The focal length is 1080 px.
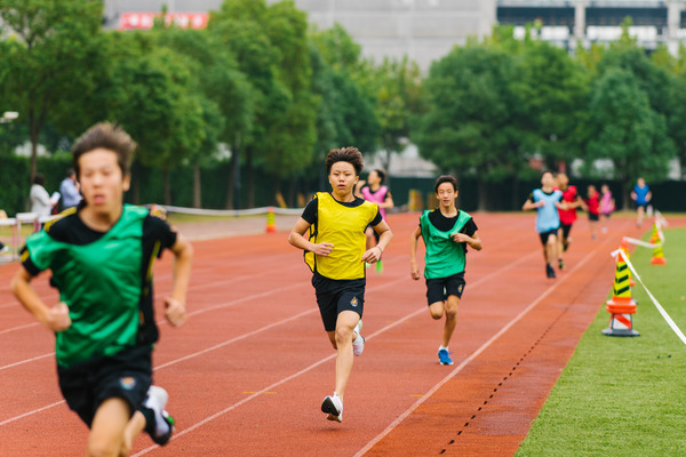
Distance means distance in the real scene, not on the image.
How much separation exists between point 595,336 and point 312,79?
1938 inches

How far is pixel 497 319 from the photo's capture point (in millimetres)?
14180

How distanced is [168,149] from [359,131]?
2802 centimetres

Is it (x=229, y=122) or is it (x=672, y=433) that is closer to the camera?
(x=672, y=433)

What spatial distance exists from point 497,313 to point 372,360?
4.52 metres

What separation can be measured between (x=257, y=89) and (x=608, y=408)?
44.5 meters

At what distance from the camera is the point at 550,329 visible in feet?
43.0

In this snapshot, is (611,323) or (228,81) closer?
(611,323)

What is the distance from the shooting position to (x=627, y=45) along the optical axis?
75.7m

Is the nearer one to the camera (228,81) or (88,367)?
(88,367)

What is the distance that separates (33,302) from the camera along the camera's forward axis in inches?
179

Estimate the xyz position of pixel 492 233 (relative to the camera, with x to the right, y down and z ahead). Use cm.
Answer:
(535, 18, 3862)

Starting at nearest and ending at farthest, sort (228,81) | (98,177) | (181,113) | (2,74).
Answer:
(98,177) < (2,74) < (181,113) < (228,81)

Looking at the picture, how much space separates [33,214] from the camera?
22.1m

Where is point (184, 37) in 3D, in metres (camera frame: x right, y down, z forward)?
(-7.07, -8.55, 48.06)

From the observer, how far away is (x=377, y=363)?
10.5m

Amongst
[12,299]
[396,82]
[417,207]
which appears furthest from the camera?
[396,82]

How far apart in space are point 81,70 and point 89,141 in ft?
100

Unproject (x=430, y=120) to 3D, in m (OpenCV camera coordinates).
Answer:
(5.33, -6.58, 65.56)

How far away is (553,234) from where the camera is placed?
18953 millimetres

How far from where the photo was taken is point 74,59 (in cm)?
3362

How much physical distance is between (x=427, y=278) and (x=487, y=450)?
3455 mm

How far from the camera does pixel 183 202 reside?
165 ft
